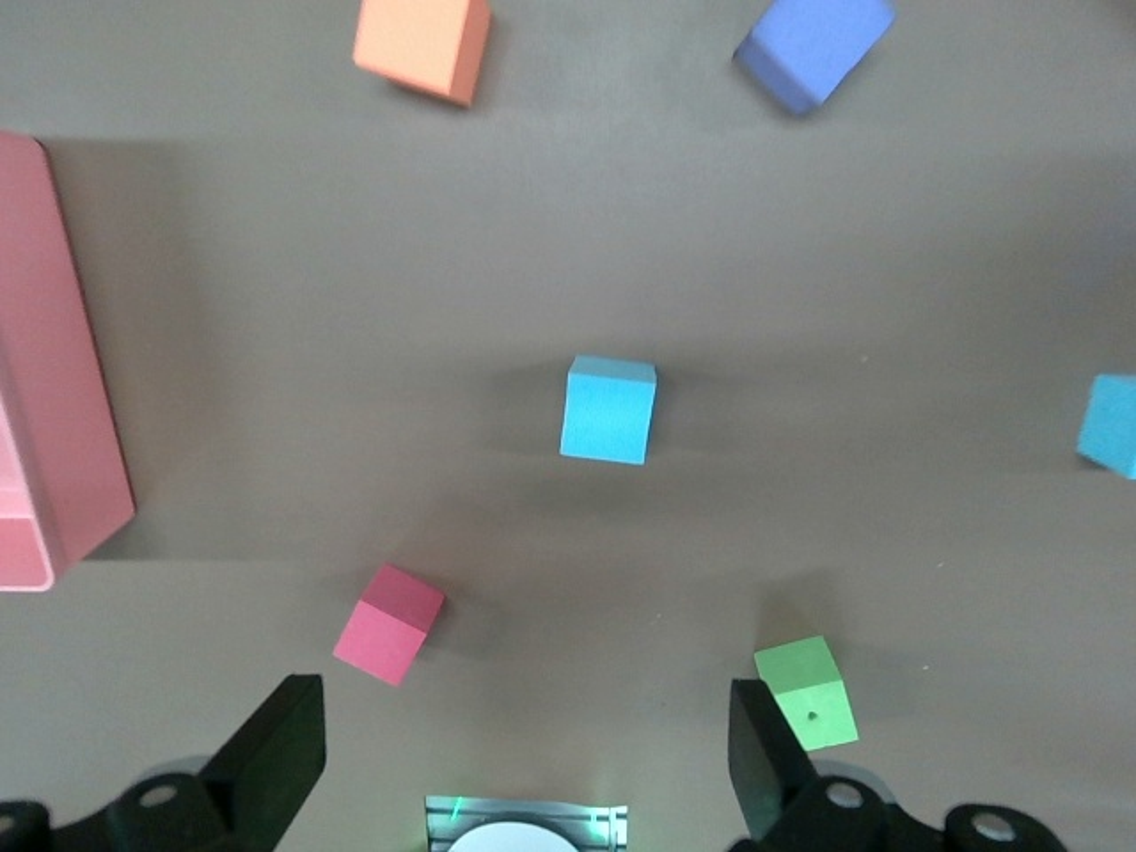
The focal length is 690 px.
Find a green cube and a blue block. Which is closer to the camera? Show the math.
Green cube: at (799, 670), depth ≈ 54.8 cm
Blue block: at (609, 400), depth ≈ 45.7 cm
Depths: 45.7 < 54.8
Closer: blue block
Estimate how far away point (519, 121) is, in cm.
46.8
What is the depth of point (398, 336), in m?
0.52
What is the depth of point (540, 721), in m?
0.63
